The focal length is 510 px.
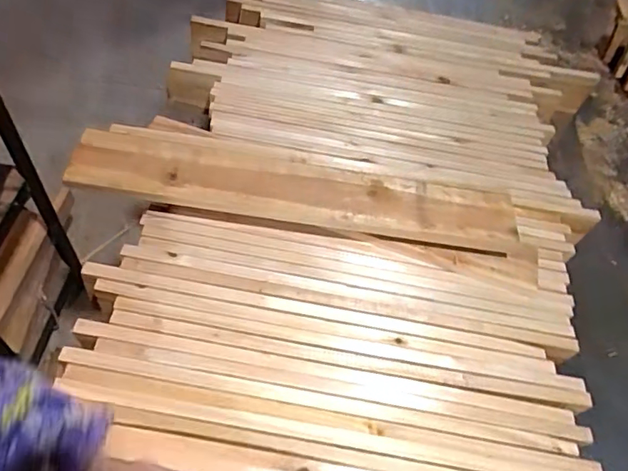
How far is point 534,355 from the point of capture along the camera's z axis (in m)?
0.538

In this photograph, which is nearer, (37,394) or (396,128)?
(37,394)

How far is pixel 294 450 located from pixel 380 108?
47.1cm

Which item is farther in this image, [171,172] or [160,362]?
[171,172]

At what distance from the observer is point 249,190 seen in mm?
559

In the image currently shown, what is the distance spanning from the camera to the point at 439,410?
19.35 inches

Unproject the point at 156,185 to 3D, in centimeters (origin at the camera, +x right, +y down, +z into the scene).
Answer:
(-16.6, -5.3, 53.9)

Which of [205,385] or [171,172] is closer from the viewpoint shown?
[205,385]

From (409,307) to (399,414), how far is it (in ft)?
0.379

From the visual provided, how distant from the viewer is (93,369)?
0.471m

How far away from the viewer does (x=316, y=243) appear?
58.3cm

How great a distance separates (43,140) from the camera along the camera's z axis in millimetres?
1503

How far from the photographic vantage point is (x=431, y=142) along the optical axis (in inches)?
27.48

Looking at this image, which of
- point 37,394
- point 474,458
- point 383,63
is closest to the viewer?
point 37,394

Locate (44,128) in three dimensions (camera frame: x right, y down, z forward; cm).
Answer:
(-79.3, -31.4, 149.9)

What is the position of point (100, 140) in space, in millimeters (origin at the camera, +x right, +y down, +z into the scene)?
(-235, -104, 562)

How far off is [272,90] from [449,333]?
406mm

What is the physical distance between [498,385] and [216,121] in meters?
0.457

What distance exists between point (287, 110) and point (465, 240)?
30.0 centimetres

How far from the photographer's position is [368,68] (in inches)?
30.16

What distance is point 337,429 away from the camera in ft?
1.533

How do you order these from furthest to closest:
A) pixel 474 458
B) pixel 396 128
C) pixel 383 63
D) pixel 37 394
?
pixel 383 63
pixel 396 128
pixel 474 458
pixel 37 394

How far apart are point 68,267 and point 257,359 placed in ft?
3.002
